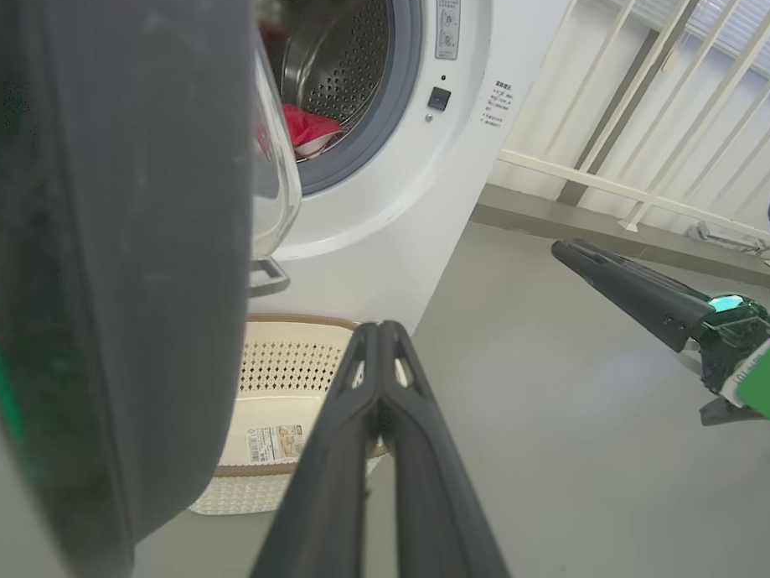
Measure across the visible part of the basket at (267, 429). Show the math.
True size ≈ 24.7 cm
Opposite edges: (241, 513), (303, 316)
Size in pixels = √((303 − 241)² + (513 − 316)²) = 207 px
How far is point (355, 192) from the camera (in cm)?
50.5
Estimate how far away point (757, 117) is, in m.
1.345
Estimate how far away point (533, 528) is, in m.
0.564
